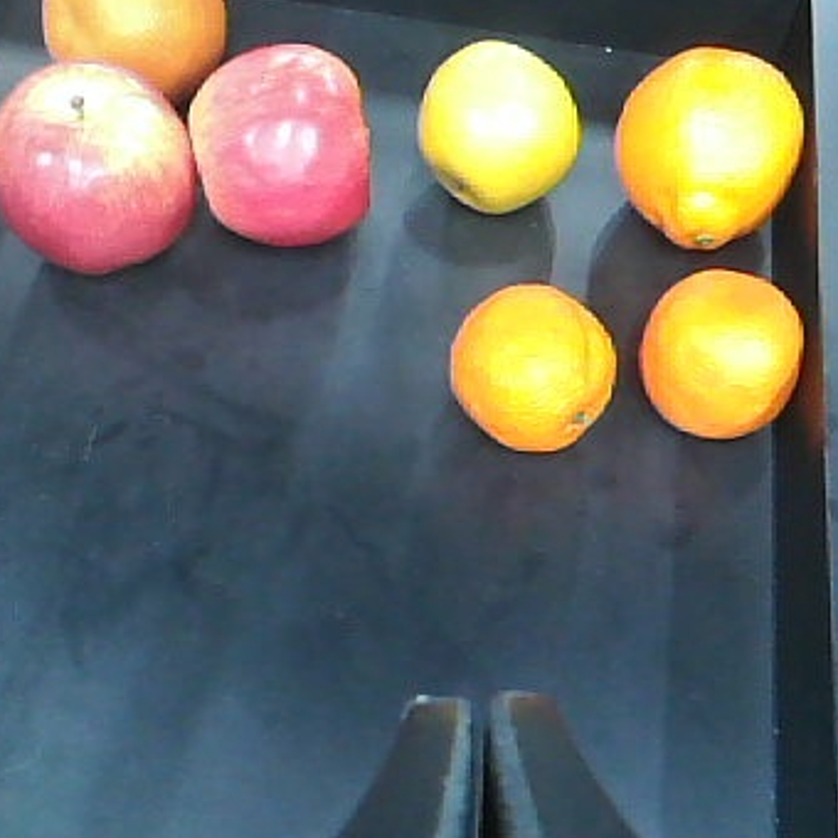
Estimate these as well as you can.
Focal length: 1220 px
> Can you tell how far the dark red apple at (277,126) is from the camera?
56.4 cm
> Does the width of the dark red apple at (277,126) exceed 12 cm?
nope
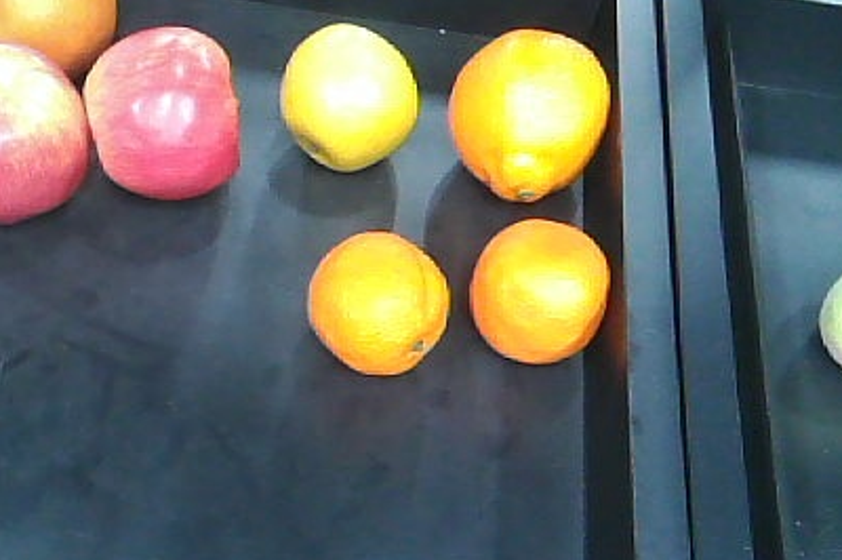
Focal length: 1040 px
> Can you tell how far the dark red apple at (161,104) is from the camera?
56.5 cm
